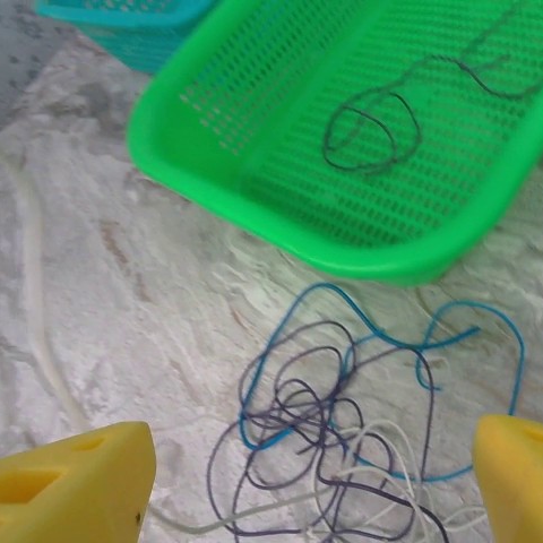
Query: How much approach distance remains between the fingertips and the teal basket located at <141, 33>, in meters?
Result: It's 0.369 meters.
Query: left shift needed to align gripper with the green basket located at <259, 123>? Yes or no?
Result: Yes
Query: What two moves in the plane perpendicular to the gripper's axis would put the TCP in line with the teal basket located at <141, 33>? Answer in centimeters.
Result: It's 14.6 centimeters left and 9.8 centimeters up in the gripper's frame.
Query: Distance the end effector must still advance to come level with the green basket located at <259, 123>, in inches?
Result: Close to 12.9 inches.
